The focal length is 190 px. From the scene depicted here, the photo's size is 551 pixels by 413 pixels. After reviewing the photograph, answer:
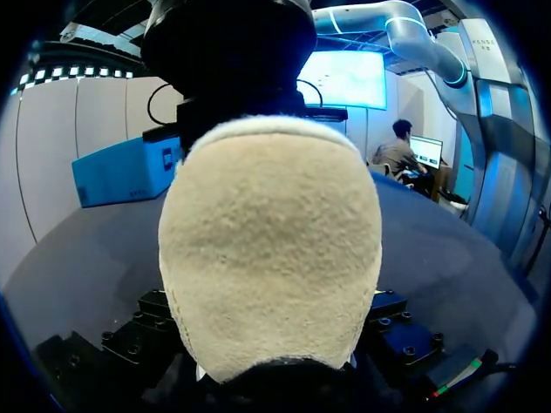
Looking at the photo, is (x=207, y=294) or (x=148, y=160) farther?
(x=148, y=160)

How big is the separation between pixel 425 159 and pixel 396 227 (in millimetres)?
2454

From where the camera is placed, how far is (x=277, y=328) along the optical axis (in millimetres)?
43

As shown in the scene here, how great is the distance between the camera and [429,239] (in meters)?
0.195

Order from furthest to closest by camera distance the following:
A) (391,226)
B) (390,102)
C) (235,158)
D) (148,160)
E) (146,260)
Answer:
1. (390,102)
2. (148,160)
3. (391,226)
4. (146,260)
5. (235,158)

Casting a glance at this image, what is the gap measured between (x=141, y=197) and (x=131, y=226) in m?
0.127

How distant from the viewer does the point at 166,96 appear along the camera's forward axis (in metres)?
1.960

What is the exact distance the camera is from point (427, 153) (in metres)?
1.711

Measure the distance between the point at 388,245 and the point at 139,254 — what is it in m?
0.304

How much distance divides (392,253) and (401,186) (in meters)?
0.340

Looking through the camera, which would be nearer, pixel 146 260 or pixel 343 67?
pixel 146 260

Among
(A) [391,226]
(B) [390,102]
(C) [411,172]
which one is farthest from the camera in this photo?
(B) [390,102]

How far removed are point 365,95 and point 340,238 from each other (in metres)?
1.999

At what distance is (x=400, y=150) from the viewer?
5.231ft

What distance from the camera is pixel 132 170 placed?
0.306 meters

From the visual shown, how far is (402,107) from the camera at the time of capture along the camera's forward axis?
6.016 feet

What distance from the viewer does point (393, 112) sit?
6.153ft

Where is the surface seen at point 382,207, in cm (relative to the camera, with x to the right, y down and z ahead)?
(19.3, 0.1, 29.5)

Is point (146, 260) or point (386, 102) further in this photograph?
point (386, 102)

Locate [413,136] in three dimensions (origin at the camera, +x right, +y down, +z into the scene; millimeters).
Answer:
(1906, -985, 1884)

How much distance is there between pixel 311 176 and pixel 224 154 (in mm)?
22

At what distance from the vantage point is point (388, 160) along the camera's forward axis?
1.643 m

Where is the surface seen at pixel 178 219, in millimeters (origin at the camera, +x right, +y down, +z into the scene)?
(-27, 3, 45)
